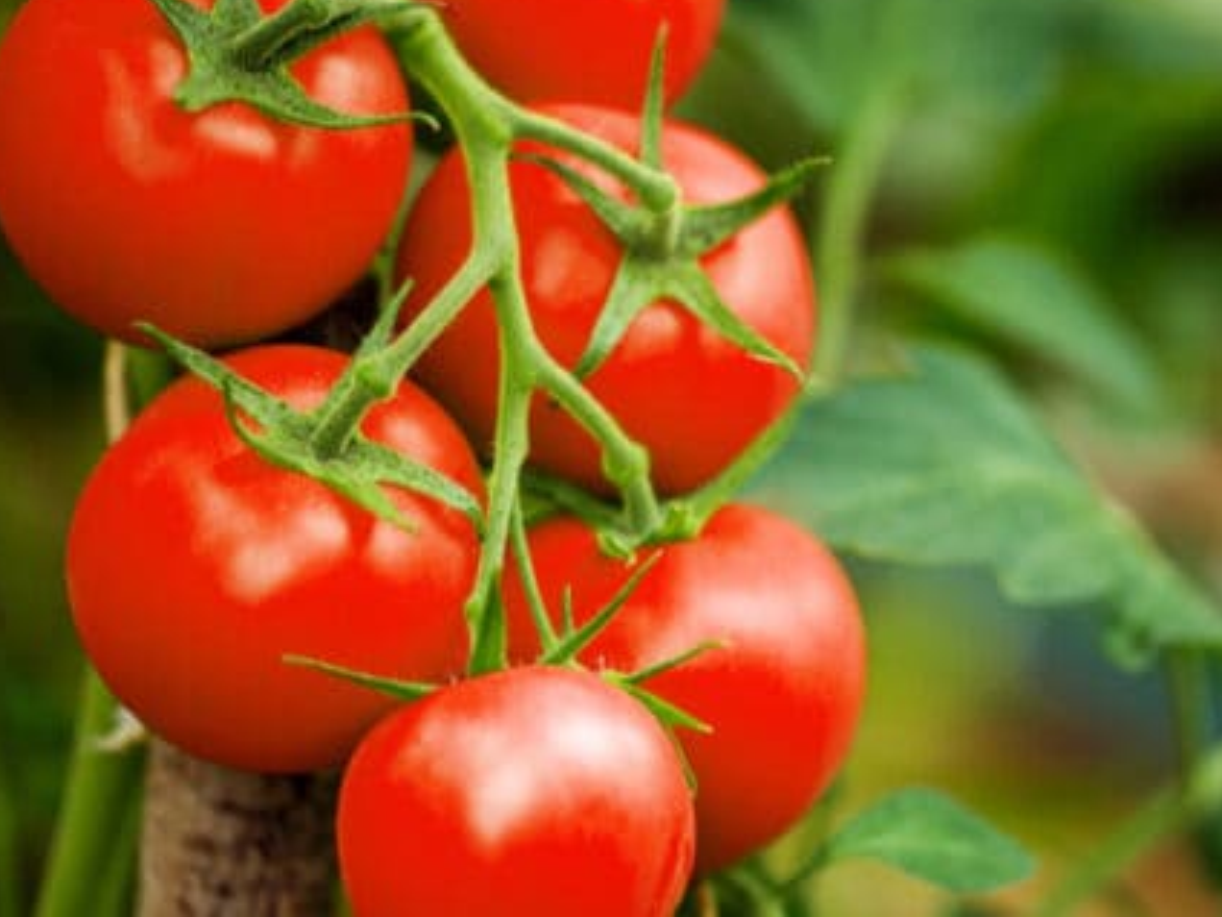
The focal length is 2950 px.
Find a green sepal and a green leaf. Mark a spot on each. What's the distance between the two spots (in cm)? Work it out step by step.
Green sepal: at (298, 451), depth ≈ 42.6 cm
Green leaf: at (978, 497), depth ≈ 57.0 cm
Difference in the image plane ≈ 10.7 cm
Depth difference = 57.0 − 42.6 = 14.4 cm
Distance = √(difference in the image plane² + depth difference²) = √(10.7² + 14.4²) = 17.9 cm
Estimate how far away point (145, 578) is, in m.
0.431
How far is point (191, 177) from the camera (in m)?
0.435
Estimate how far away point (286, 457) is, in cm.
42.4
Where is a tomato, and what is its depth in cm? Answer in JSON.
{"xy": [177, 168], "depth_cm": 43.5}
